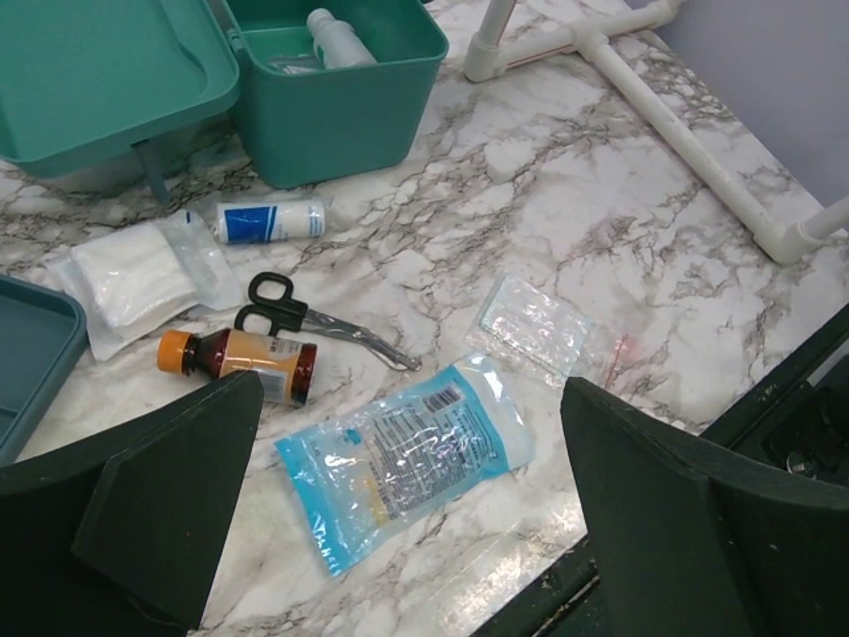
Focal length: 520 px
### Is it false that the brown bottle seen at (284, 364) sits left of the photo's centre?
no

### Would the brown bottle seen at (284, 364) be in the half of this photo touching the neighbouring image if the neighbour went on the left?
yes

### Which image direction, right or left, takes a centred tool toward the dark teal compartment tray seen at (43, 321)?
left

